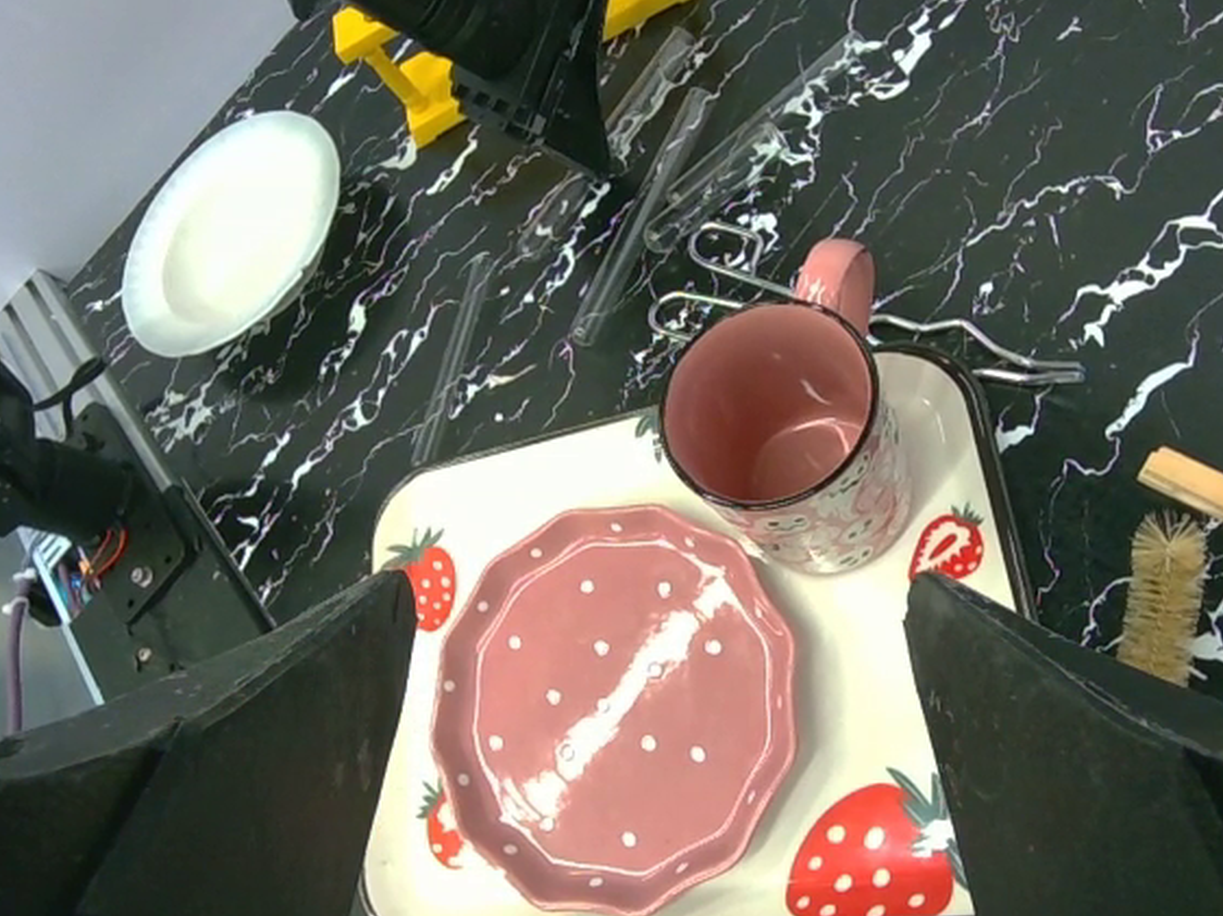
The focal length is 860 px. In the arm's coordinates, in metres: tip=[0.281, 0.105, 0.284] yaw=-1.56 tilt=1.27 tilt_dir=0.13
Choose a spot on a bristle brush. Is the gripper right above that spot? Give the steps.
Bristle brush: pixel (1169, 545)
Where the gripper would land: (874, 727)
Gap right in the picture ≈ 0.130 m
Gap up in the picture ≈ 0.066 m
Picture right, in the arm's axes = (cos(yaw), sin(yaw)) = (cos(-1.56), sin(-1.56)) = (0.011, -1.000)
Picture up, in the arm's axes = (-sin(yaw), cos(yaw)) = (1.000, 0.011)
Move = gap right × picture right + gap up × picture up = 0.130 × (0.011, -1.000) + 0.066 × (1.000, 0.011) = (0.067, -0.129) m
New position = tip + move = (0.281, 0.105) + (0.067, -0.129) = (0.348, -0.024) m
Length of the move = √(0.067² + (-0.129)²) = 0.145 m
Lined up (within 0.02 m)? 0.145 ≥ 0.02, so no
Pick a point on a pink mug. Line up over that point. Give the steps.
Pink mug: pixel (777, 421)
Where the gripper would land: (874, 727)
Gap right in the picture ≈ -0.030 m
Gap up in the picture ≈ 0.147 m
Picture right, in the arm's axes = (cos(yaw), sin(yaw)) = (cos(-1.56), sin(-1.56)) = (0.011, -1.000)
Picture up, in the arm's axes = (-sin(yaw), cos(yaw)) = (1.000, 0.011)
Move = gap right × picture right + gap up × picture up = -0.030 × (0.011, -1.000) + 0.147 × (1.000, 0.011) = (0.147, 0.032) m
New position = tip + move = (0.281, 0.105) + (0.147, 0.032) = (0.428, 0.137) m
Length of the move = √(0.147² + 0.032²) = 0.150 m
Lined up to begin with (within 0.02 m)? 0.150 ≥ 0.02, so no
